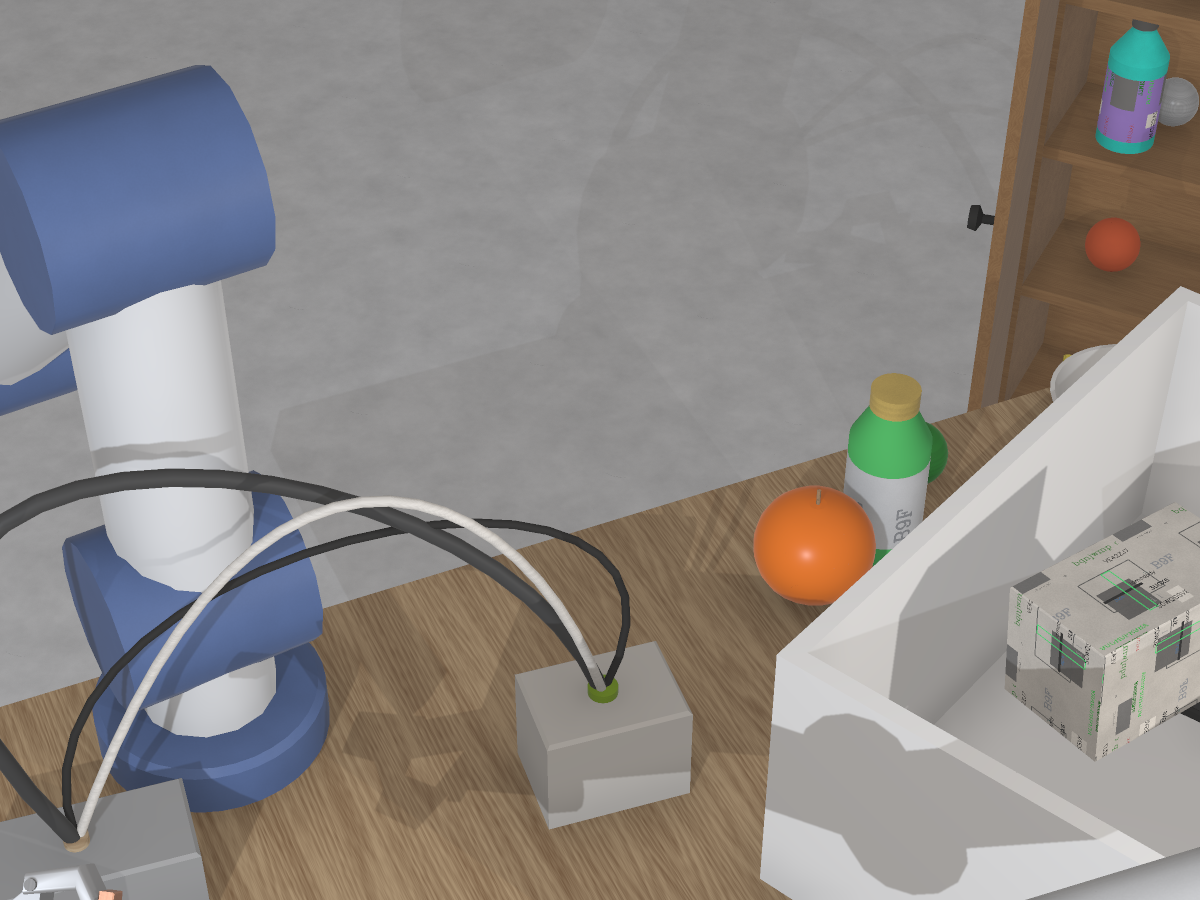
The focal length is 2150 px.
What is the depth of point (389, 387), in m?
2.835
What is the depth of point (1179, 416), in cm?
130.9
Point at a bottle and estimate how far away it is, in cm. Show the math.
Position in the image: (890, 460)
Opposite edges: (846, 465), (928, 474)
Apparent span = √((928 - 846)² + (474 - 465)²) = 82 px
Real span ≈ 4.9 cm
Distance = focal length · real span / apparent span = 2150 · 4.9 / 82 = 128.5 cm
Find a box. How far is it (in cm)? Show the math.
Position in the image: (1111, 634)
Opposite edges: (1076, 553), (1163, 721)
Apparent span = √((1163 - 1076)² + (721 - 553)²) = 189 px
Real span ≈ 9.6 cm
Distance = focal length · real span / apparent span = 2150 · 9.6 / 189 = 109.2 cm
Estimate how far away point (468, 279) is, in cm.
302.2
